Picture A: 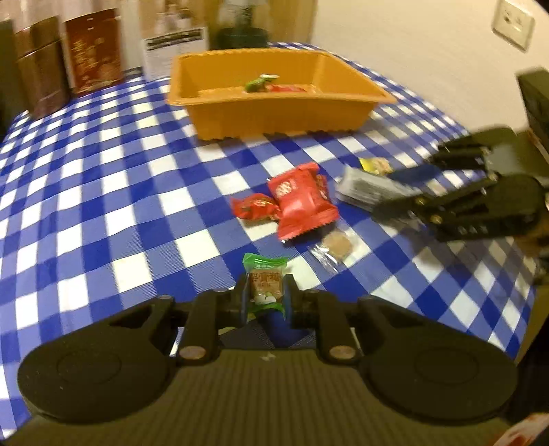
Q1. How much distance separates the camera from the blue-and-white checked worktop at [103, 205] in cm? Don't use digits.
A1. Twenty-one centimetres

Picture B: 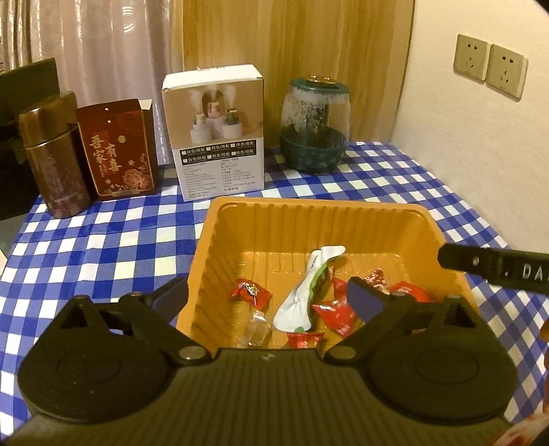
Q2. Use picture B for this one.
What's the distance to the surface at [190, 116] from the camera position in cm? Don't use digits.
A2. Thirty-one centimetres

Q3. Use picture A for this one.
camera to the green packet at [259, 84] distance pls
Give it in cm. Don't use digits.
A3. Thirty-four centimetres

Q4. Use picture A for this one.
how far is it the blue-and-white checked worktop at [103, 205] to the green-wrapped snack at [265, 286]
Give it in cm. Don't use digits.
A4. Seventeen centimetres

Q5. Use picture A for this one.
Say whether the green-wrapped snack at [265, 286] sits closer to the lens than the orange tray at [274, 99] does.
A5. Yes

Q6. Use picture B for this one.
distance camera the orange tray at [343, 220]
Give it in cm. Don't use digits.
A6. Thirty centimetres

